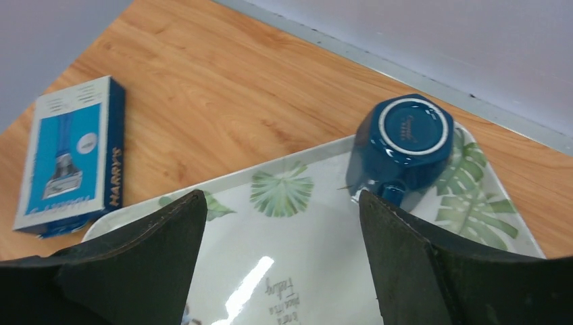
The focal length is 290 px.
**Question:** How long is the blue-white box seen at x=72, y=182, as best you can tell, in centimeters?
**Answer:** approximately 20.1 centimeters

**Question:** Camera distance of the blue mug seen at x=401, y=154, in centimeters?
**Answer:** approximately 20.0 centimeters

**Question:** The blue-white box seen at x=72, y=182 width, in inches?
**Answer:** approximately 5.0 inches

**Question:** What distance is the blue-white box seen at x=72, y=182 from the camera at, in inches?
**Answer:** approximately 13.5 inches

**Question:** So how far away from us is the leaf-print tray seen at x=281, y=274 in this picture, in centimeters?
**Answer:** approximately 29.0 centimeters

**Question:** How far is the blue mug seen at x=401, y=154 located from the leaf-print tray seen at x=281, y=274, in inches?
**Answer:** approximately 6.7 inches

